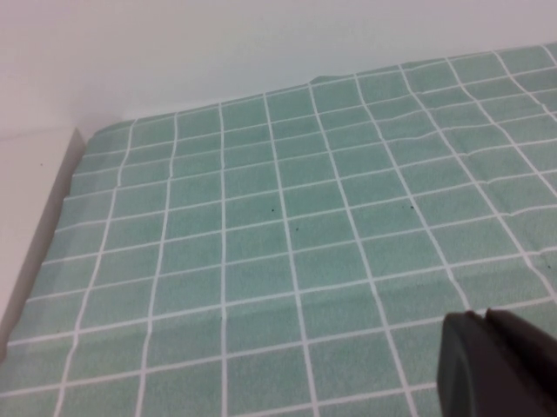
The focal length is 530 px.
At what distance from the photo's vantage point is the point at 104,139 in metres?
0.585

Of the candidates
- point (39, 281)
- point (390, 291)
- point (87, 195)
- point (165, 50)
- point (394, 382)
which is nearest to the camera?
point (394, 382)

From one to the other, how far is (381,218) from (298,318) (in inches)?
4.28

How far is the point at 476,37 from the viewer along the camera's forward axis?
57.9 cm

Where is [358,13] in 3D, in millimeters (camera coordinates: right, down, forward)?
(81, -209, 551)

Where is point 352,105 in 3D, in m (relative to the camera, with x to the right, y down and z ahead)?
(0.074, -0.112, 0.544)

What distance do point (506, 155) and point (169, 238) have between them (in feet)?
0.923

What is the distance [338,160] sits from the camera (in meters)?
0.469

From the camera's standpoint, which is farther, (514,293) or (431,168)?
(431,168)

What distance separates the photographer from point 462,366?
0.319 feet

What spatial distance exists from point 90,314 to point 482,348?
0.330m

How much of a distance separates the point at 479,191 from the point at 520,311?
11.9 cm

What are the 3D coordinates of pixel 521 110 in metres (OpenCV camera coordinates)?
(0.222, -0.096, 0.491)

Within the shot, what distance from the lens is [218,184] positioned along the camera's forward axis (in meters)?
0.473

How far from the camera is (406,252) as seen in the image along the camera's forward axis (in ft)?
1.186

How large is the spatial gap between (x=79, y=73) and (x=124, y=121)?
0.069 metres

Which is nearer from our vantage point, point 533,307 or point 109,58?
point 533,307

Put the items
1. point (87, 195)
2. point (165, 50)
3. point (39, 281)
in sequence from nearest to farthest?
point (39, 281), point (87, 195), point (165, 50)

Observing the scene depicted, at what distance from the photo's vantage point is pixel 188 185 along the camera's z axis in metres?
0.482

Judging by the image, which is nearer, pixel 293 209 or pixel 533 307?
pixel 533 307

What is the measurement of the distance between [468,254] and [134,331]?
22.6 cm

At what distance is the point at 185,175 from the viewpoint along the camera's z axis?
1.628 ft

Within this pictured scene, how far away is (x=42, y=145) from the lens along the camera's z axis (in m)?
0.579
